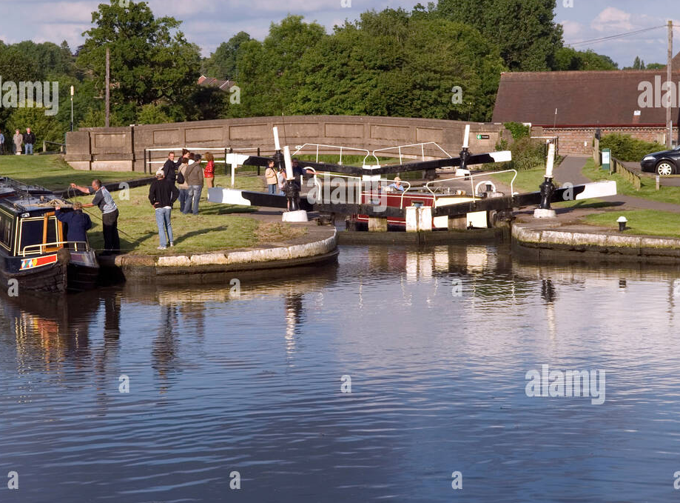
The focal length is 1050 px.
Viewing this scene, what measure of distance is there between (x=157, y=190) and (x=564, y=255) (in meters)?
11.0

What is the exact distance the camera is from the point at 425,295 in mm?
23174

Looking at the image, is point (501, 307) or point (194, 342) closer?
point (194, 342)

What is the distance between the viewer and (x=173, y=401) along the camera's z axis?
48.2 feet

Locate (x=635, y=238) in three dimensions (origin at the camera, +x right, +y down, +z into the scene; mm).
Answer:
(7670, -347, 27105)

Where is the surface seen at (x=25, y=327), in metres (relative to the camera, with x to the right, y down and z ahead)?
(-6.02, 1.44, 20.08)

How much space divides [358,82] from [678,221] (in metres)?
46.0

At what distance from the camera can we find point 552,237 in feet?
92.8

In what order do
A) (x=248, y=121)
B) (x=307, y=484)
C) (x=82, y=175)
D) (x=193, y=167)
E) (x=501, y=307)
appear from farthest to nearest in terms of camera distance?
(x=248, y=121)
(x=82, y=175)
(x=193, y=167)
(x=501, y=307)
(x=307, y=484)

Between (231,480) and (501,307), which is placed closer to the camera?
(231,480)

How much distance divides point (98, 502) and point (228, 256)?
1438 centimetres

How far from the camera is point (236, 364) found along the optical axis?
16778mm

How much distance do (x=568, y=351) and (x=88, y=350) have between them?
8.17 meters

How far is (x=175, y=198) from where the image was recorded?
25941 millimetres

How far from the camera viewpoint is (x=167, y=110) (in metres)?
77.7

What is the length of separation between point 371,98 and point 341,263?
150 ft

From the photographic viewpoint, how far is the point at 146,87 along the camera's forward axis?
3020 inches

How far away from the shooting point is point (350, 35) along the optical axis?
7757 cm

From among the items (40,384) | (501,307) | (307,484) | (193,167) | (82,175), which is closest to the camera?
(307,484)

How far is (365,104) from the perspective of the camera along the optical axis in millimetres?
72642

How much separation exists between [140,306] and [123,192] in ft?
54.2

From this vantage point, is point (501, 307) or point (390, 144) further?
point (390, 144)

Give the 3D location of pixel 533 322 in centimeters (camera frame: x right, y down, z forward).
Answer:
(369, 136, 2000)
